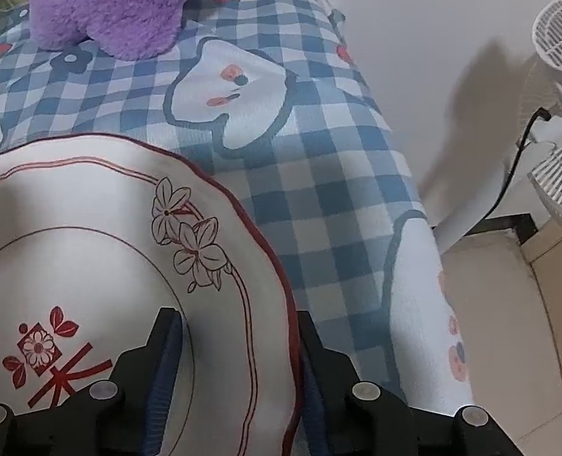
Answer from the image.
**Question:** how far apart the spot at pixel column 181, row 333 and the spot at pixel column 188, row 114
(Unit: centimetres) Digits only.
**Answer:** 11.5

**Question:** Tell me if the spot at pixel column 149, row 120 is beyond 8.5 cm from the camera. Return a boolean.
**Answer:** true

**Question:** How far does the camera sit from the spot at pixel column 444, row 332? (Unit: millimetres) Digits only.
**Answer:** 140

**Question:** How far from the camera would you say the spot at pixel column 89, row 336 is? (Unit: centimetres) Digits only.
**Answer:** 12.1

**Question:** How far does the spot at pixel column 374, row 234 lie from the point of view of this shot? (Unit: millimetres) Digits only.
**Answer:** 156

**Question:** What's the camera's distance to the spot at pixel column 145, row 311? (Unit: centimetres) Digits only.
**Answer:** 12.8

